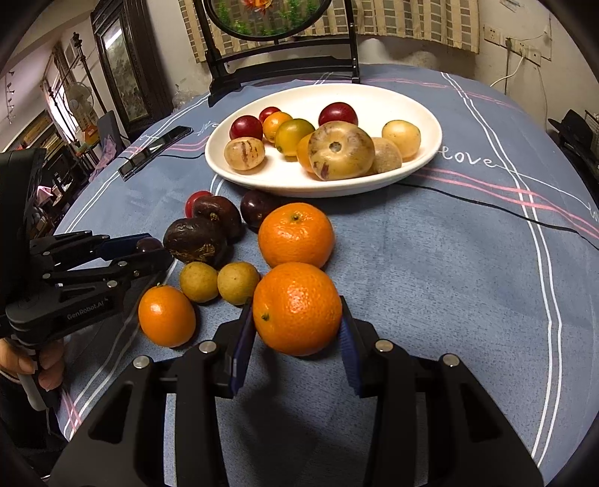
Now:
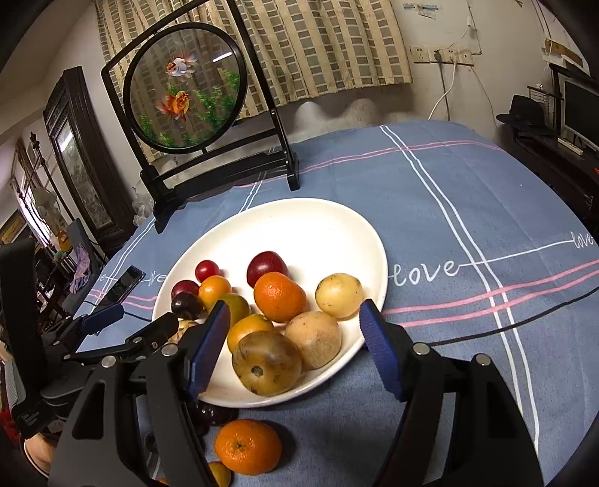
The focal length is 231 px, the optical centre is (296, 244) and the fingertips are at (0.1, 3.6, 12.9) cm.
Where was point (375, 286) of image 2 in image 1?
[429, 146]
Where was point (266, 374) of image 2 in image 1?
[344, 151]
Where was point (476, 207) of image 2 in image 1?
[514, 143]
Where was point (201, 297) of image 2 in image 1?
[265, 127]
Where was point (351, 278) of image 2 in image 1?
[414, 126]
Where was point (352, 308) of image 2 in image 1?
[411, 146]
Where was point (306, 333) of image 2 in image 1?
[376, 145]
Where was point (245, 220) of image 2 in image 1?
[313, 92]
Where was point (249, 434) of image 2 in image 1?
[310, 209]
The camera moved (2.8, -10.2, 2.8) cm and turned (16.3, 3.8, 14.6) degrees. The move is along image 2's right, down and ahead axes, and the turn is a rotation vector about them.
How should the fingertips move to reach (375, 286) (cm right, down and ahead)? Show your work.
In image 1: (429, 146)
Lens distortion: too large to triangulate
Depth by eye ≈ 17.2 cm
Right of the camera ≈ 6.2 cm
Down from the camera ≈ 3.3 cm
Offset = (right, down, depth) − fingertips = (6.2, 3.3, 17.2) − (0.1, 3.6, 12.9) = (6.1, -0.3, 4.3) cm
Would the fingertips close on that exact spot? no
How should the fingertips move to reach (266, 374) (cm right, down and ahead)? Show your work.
In image 1: (344, 151)
Lens distortion: too large to triangulate
Depth by eye ≈ 12.2 cm
Right of the camera ≈ -1.8 cm
Down from the camera ≈ 7.8 cm
Offset = (right, down, depth) − fingertips = (-1.8, 7.8, 12.2) − (0.1, 3.6, 12.9) = (-1.9, 4.2, -0.7) cm
Would the fingertips close on that exact spot? no
